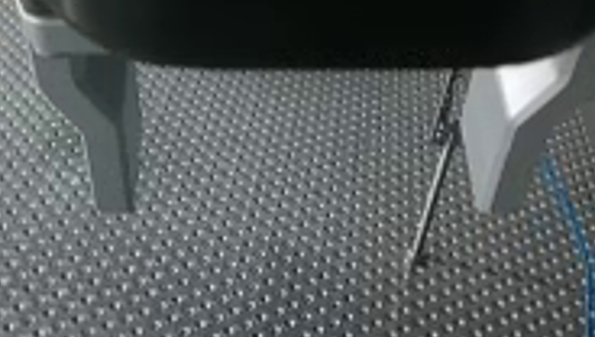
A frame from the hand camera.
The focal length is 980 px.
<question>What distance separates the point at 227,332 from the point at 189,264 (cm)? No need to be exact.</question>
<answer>~7 centimetres</answer>
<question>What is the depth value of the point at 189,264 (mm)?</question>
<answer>Roughly 722 millimetres.</answer>
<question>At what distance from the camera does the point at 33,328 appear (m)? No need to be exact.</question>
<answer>That's 0.64 metres.</answer>
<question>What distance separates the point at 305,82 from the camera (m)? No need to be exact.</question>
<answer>About 1.00 metres from the camera.</answer>
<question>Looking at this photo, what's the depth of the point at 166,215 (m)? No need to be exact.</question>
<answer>Around 0.77 metres.</answer>
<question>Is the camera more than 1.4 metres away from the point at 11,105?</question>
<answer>No</answer>
